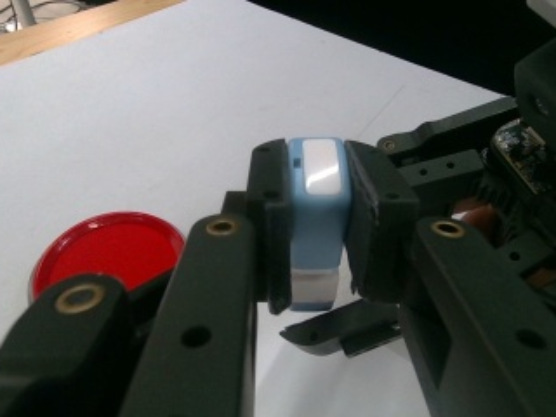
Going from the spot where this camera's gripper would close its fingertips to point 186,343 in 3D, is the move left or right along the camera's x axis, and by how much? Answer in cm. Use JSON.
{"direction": "left", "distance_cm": 2.1}

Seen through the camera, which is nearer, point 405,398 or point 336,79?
point 405,398

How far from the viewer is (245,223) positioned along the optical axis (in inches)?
3.22

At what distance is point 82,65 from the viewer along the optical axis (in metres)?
0.349

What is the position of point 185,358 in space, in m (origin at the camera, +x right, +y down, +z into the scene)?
(-0.012, 0.020, 0.051)

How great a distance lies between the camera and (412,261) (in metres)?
0.081

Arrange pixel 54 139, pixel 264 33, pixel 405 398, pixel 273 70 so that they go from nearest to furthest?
pixel 405 398
pixel 54 139
pixel 273 70
pixel 264 33

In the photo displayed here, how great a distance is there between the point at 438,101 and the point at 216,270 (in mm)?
374

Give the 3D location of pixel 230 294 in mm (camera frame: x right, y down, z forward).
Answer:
(-8, 14, 62)

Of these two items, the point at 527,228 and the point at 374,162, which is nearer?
the point at 374,162

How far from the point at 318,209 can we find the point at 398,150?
0.221ft

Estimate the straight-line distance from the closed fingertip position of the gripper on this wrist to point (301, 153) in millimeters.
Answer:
12

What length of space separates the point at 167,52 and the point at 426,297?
38.0 cm

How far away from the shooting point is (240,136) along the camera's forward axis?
12.01 inches

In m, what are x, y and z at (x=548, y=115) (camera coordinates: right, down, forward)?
(0.086, -0.030, 0.117)

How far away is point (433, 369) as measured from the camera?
0.235ft

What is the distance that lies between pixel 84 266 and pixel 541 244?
0.201m

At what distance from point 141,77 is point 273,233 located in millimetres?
314

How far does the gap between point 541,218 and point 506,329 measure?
3.49 inches

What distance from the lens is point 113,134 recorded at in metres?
0.290

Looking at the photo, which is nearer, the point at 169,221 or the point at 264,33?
the point at 169,221

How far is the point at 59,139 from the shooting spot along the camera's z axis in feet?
0.915

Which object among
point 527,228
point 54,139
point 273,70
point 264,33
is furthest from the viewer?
point 264,33

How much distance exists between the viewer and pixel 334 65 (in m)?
0.406

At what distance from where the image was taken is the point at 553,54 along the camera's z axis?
0.367 feet

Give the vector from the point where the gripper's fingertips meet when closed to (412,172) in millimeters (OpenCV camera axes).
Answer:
(44, -9, 37)

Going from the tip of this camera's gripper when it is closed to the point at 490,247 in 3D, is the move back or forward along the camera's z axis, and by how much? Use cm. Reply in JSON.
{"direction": "back", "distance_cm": 3.6}
